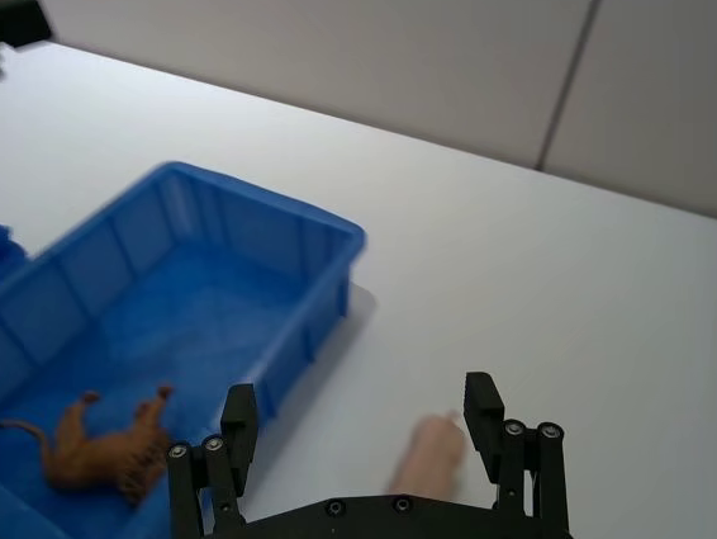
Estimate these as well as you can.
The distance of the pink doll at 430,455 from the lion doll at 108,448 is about 17.4 cm.
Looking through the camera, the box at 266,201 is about 35.8 cm away.
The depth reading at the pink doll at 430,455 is 25.8 cm.
